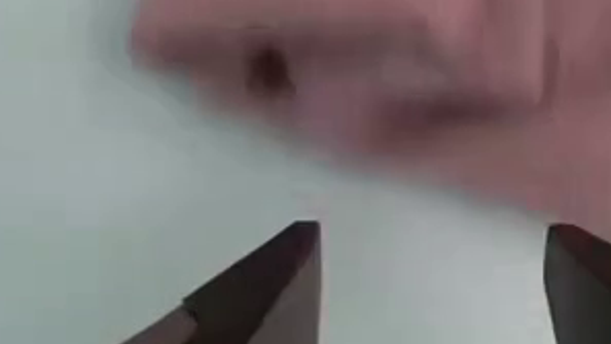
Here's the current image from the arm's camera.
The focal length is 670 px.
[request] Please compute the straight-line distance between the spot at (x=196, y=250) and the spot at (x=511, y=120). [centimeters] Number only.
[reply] 8.6
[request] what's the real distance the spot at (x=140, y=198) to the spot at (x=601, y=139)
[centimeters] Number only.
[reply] 12.1
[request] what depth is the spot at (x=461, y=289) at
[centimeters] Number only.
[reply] 16.1
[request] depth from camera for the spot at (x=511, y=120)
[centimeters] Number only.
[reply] 16.9
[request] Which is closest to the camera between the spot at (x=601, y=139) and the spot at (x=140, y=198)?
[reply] spot at (x=140, y=198)
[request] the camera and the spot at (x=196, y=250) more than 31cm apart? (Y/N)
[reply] N
